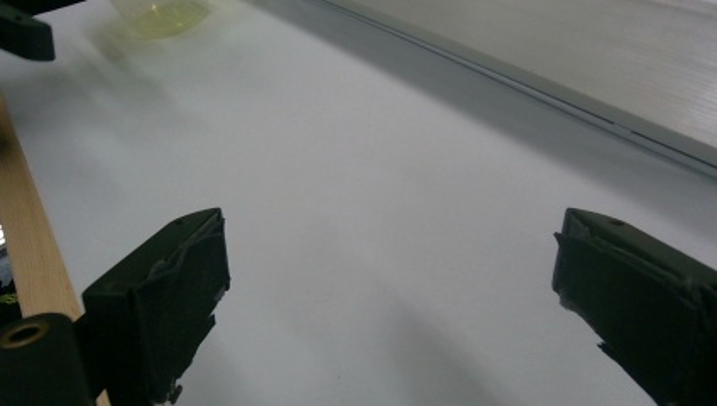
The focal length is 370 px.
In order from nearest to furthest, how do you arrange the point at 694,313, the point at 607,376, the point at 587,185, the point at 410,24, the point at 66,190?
the point at 694,313, the point at 607,376, the point at 587,185, the point at 66,190, the point at 410,24

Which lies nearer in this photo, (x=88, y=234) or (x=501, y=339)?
(x=501, y=339)

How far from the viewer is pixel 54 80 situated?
300 millimetres

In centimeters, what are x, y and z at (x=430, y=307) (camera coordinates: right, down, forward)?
(3.2, 4.5, 16.0)

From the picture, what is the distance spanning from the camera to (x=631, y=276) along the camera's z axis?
0.226 ft

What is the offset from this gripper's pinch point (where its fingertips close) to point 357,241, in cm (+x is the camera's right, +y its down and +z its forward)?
(-0.9, 1.3, 7.1)

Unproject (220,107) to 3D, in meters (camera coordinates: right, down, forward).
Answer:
(-0.097, -0.068, 0.260)

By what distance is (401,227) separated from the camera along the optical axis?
0.186 metres

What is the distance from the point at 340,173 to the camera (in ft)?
0.694

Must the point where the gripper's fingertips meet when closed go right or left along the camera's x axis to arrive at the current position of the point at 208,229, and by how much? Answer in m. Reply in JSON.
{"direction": "left", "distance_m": 0.042}

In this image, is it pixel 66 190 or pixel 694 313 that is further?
pixel 66 190

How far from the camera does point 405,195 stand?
0.198 m

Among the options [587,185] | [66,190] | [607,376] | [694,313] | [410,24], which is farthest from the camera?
[410,24]

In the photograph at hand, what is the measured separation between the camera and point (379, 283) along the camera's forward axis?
0.554 ft

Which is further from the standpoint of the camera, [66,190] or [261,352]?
[66,190]

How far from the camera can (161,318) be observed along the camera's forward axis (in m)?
0.065

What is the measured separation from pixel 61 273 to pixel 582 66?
32.1 cm

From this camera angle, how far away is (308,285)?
0.562ft

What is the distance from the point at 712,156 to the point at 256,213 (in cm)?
23.3

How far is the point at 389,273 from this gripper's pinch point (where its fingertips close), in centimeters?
6.5

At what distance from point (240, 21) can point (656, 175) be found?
0.337 meters

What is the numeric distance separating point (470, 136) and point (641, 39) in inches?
5.40

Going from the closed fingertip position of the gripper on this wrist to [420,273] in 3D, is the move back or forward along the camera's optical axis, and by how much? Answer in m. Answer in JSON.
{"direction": "forward", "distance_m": 0.058}

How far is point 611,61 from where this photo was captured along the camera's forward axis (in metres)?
0.228

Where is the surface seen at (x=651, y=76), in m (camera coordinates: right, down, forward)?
(0.174, -0.074, 0.216)

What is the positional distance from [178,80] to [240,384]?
9.32 inches
